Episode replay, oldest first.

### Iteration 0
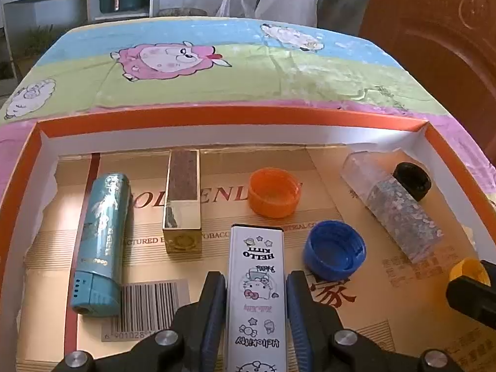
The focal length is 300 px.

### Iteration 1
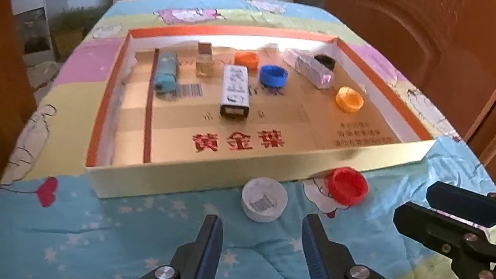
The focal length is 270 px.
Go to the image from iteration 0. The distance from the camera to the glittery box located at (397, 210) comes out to 6.4 in.
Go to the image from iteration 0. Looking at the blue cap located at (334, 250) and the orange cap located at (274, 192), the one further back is the orange cap.
